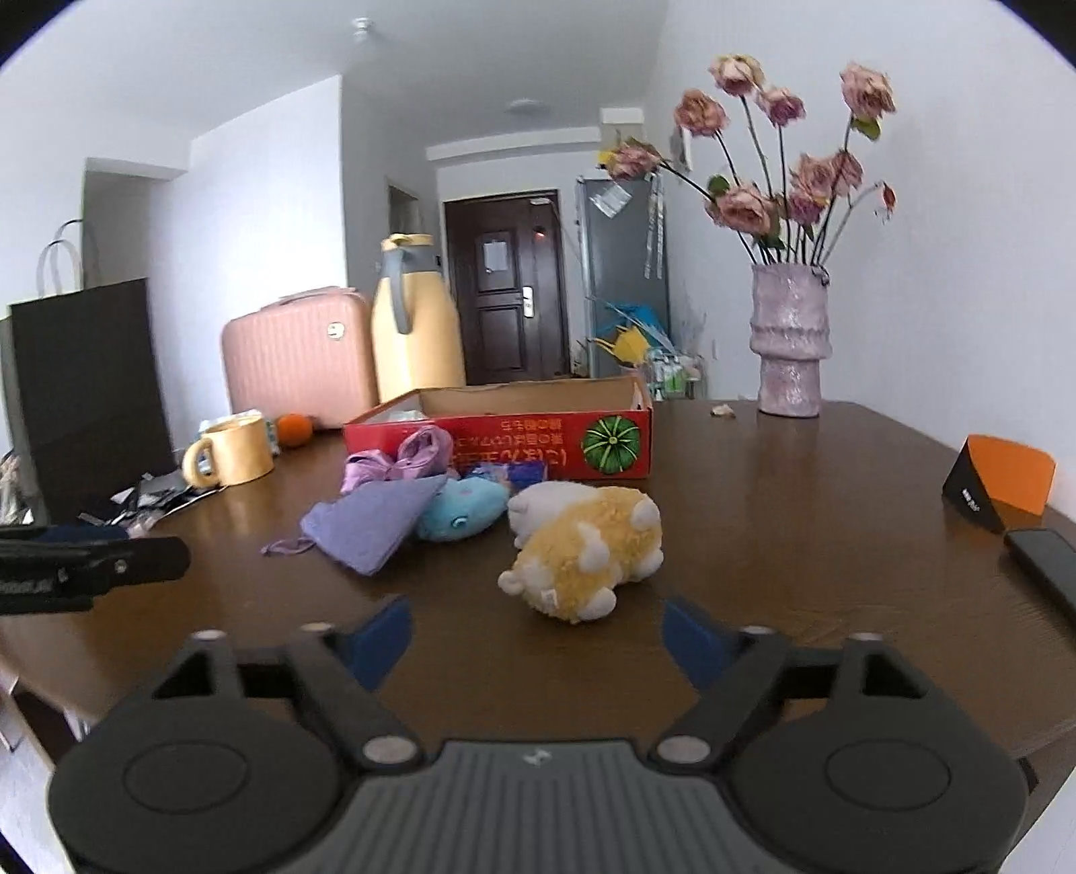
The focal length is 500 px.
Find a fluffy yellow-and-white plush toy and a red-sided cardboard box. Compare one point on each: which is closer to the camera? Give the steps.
Fluffy yellow-and-white plush toy: at (603, 541), depth ≈ 28.2 cm
Red-sided cardboard box: at (588, 429), depth ≈ 48.0 cm
Depths: 28.2 < 48.0
Closer: fluffy yellow-and-white plush toy
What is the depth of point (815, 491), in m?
0.430
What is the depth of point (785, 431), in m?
0.635
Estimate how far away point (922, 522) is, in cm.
34.3
